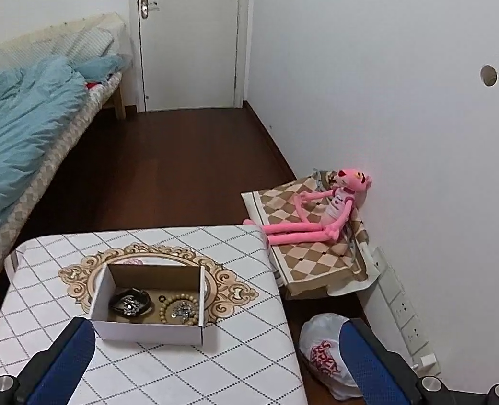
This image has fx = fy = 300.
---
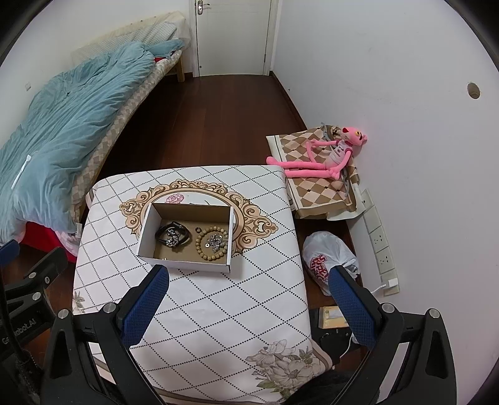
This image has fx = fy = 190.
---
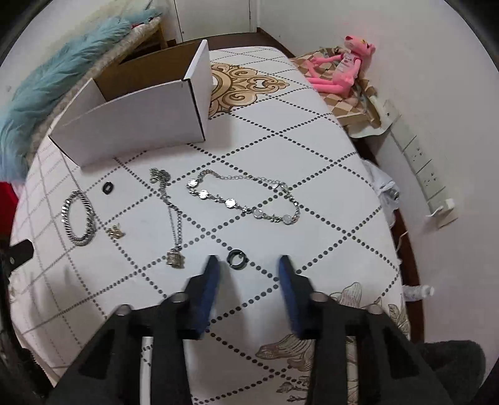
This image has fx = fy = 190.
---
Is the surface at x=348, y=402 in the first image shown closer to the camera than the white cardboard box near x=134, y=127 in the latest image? no
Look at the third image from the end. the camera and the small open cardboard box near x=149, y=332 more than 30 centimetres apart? yes
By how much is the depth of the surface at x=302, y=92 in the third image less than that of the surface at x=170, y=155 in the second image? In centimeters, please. 94.6 centimetres
